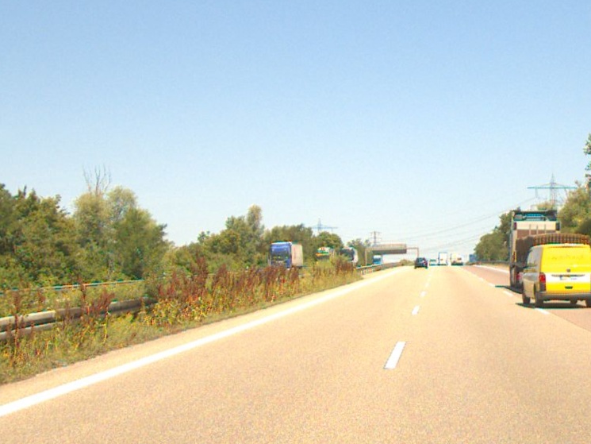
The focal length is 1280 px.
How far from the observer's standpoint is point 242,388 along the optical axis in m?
15.5

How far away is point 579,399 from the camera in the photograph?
13.4 meters

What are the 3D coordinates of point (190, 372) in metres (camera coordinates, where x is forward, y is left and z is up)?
(17.62, 1.40, -1.96)

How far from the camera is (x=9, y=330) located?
1892 centimetres

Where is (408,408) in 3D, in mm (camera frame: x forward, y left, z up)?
(12980, -1151, -1811)

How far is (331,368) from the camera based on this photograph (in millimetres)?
17891

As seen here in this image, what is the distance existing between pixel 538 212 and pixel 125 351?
47.2m

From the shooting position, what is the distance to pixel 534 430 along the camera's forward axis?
11.1 m

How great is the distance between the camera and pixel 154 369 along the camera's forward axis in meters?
18.3

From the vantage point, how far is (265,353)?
819 inches

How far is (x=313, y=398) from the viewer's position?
14115 millimetres

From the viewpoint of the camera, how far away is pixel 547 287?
125 ft

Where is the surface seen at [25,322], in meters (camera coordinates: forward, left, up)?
(19.18, 3.89, -1.40)

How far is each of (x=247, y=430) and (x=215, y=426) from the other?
510 mm
